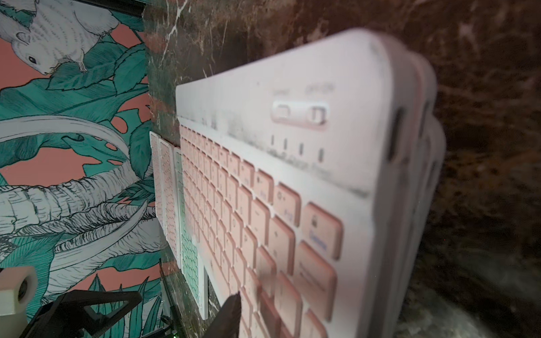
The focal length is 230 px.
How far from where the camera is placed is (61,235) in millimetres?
638

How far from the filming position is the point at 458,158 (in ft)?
0.258

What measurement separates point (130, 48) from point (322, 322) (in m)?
0.787

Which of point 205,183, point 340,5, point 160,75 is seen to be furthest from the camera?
point 160,75

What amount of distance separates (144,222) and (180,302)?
0.312 meters

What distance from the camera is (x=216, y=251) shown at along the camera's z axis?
0.157 m

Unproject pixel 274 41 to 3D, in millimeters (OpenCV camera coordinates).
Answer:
(3, -84, 163)

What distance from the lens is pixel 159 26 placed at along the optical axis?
0.459 m

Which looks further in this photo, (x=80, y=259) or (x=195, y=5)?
(x=80, y=259)

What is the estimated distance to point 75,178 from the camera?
63.2 cm

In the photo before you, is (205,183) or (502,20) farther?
(205,183)

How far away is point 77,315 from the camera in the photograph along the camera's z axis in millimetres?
279

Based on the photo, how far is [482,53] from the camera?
7.2 centimetres

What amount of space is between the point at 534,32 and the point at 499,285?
74mm

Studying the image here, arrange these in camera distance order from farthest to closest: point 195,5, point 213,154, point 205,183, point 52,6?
point 52,6
point 195,5
point 205,183
point 213,154

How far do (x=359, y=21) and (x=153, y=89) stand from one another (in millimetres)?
586

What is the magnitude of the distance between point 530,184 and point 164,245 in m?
0.758

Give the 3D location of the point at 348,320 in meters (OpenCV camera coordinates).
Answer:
(0.020, 0.035, 0.054)

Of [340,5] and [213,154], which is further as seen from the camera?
[213,154]

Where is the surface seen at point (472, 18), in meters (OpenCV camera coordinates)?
(0.068, -0.047, 0.073)

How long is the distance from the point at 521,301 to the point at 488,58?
0.074m

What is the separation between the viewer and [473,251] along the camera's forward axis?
7.7cm

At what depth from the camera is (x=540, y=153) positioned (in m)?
0.062
